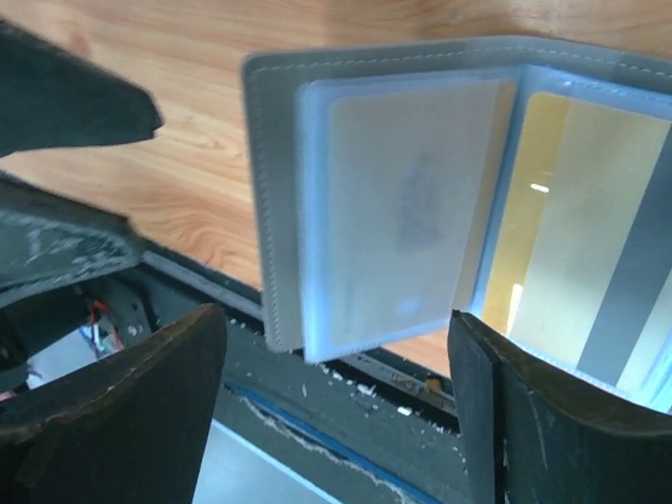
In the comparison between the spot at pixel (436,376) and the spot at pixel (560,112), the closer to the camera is the spot at pixel (560,112).
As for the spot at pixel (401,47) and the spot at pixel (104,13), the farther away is the spot at pixel (104,13).
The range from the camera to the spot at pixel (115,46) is twenty-six centimetres.
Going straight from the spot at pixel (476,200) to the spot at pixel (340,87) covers six centimetres.
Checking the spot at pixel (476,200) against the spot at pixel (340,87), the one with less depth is the spot at pixel (340,87).
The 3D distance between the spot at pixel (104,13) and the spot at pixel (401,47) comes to nineteen centimetres.
